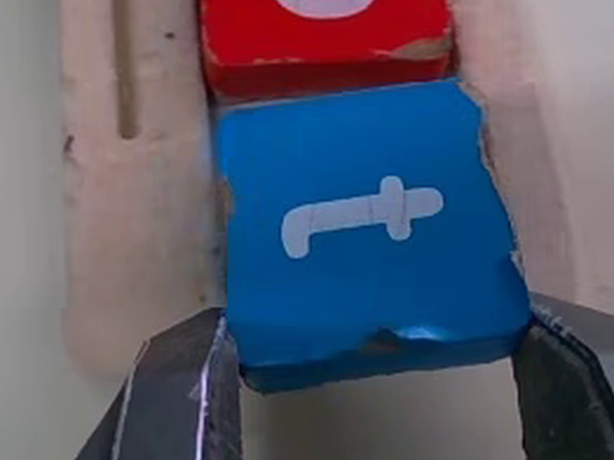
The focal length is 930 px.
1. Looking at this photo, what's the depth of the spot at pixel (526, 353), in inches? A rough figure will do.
4 in
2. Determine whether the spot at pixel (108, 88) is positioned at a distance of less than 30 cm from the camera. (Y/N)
Y
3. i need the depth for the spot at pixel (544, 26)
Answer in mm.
134 mm
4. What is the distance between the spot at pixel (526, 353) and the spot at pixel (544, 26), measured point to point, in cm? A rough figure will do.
6 cm
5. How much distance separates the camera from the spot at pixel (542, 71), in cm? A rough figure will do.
13 cm
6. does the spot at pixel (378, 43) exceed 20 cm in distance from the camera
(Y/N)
N
